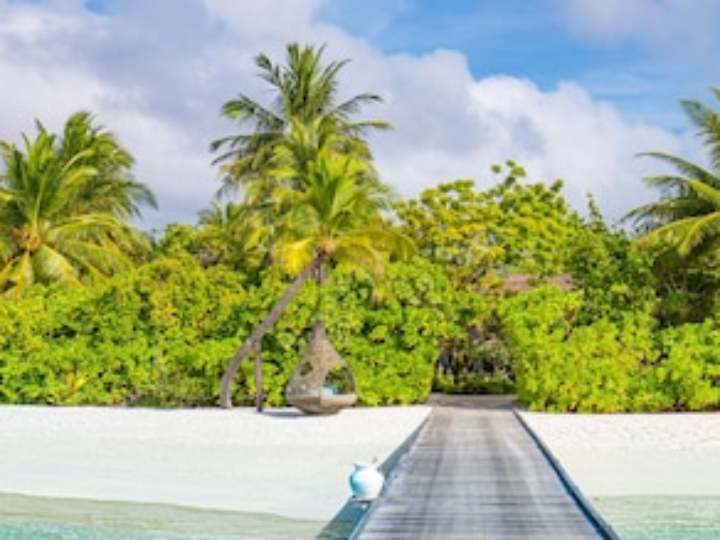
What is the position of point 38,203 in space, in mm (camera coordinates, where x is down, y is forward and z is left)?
(-1747, 26445, 8332)

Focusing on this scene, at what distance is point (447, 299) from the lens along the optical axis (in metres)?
20.1

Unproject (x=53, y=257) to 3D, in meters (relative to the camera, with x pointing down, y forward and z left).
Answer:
(-0.32, 26.01, 7.83)

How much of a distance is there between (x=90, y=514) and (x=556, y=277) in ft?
52.7

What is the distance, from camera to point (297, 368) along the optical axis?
714 inches

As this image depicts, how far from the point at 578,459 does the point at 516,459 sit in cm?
215

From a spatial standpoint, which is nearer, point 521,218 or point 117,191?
point 521,218

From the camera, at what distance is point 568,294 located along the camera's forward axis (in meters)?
19.6

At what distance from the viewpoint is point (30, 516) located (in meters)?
11.1

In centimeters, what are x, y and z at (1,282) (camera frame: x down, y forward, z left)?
(31, 2552, 893)

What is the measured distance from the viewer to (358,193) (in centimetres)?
2020

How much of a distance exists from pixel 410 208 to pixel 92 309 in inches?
366

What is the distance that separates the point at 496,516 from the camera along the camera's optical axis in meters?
8.18

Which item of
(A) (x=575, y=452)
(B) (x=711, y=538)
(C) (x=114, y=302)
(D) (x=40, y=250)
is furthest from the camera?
(D) (x=40, y=250)

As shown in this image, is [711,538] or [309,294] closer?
[711,538]

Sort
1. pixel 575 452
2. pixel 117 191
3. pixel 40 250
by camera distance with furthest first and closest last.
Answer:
pixel 117 191, pixel 40 250, pixel 575 452

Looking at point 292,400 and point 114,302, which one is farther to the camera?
point 114,302

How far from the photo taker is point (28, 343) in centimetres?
2064

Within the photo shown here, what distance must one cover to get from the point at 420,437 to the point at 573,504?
206 inches

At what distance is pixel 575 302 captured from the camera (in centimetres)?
1942

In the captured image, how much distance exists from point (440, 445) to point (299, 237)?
8274mm

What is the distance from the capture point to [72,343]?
20.7 meters

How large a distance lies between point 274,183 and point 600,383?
464 inches
